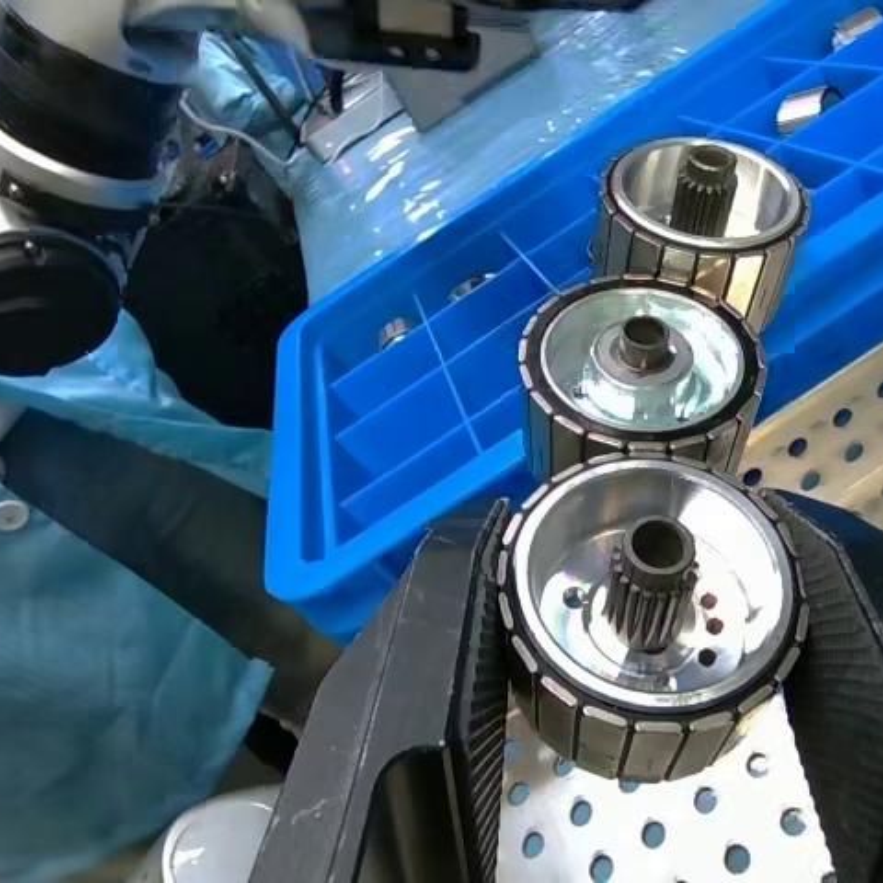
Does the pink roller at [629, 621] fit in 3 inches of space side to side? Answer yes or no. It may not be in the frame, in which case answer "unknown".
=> unknown
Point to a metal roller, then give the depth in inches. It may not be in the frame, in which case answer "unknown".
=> [644, 630], 3.2 inches
